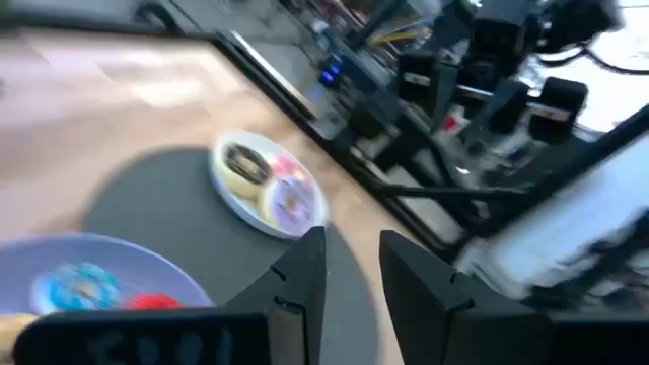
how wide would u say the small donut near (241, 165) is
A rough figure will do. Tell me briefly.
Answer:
Around 7 centimeters across.
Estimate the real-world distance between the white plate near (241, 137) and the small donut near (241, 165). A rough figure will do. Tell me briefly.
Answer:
Roughly 6 centimeters.
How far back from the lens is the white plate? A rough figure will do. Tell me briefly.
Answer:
48 centimeters.
